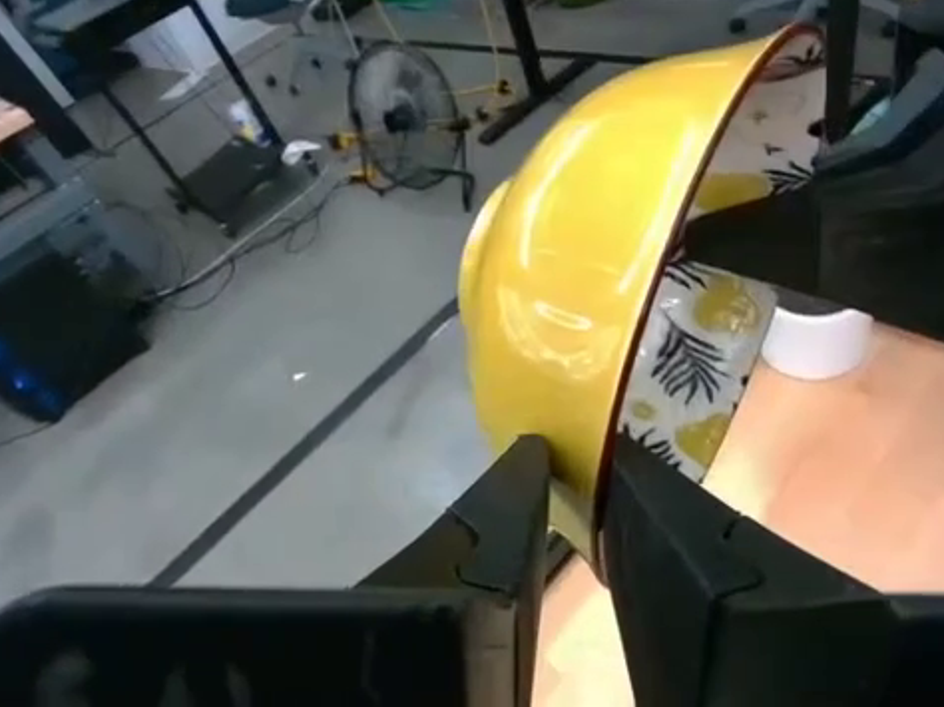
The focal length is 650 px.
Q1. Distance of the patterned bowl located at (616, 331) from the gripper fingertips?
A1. 2.8cm

